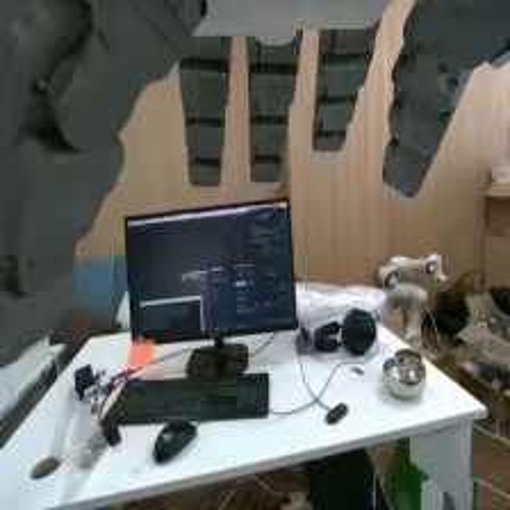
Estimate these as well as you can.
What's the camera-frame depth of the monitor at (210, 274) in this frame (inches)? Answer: About 40.1in.
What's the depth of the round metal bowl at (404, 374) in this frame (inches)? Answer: About 32.7in.
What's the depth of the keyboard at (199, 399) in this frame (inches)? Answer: About 34.2in.
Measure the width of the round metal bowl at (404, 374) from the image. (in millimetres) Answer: roughly 101mm
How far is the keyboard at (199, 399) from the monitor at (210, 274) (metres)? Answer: Around 0.297m, point to point.
